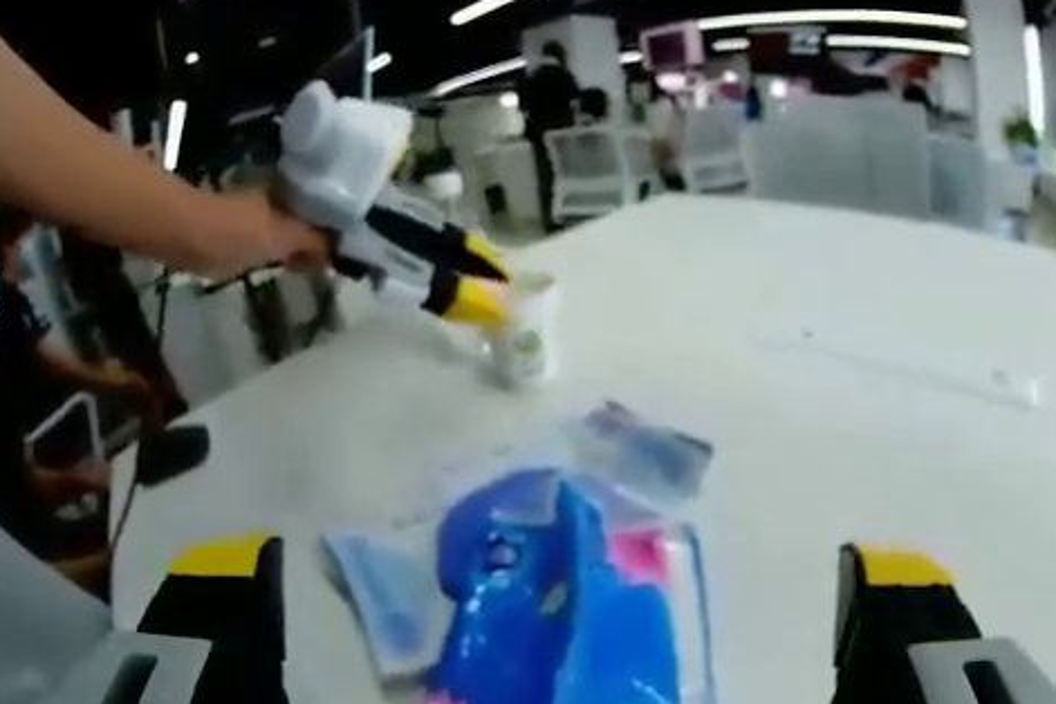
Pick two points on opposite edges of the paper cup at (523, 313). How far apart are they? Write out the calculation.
True span ~ 9.7 cm
Opposite edges: (523, 274), (523, 386)
Span in pixels = 386 - 274 = 112 px
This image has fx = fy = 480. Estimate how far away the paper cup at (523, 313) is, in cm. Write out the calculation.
Depth = focal length * true span / span in pixels = 480 * 9.7 / 112 = 41.6 cm
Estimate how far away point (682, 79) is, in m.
2.95
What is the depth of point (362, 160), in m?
0.23
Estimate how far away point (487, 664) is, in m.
0.15
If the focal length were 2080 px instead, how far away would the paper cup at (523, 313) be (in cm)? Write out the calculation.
Depth = focal length * true span / span in pixels = 2080 * 9.7 / 112 = 180.1 cm
